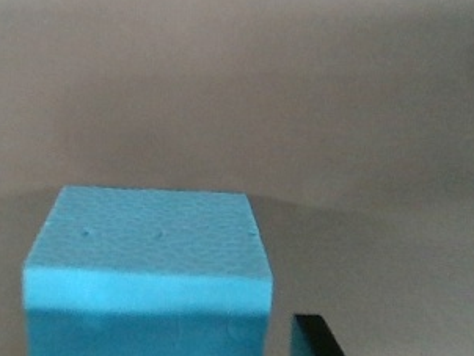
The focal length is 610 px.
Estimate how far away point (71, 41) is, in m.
0.182
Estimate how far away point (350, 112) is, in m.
0.187
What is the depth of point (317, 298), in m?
0.212
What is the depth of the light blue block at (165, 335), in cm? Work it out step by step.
True size ≈ 5.6 cm
Edge pixels: (27, 335), (266, 335)
Size in the image = 266 − 27 = 239 px
Distance = focal length × true size / size in the image = 610 × 5.6 / 239 = 14.3 cm
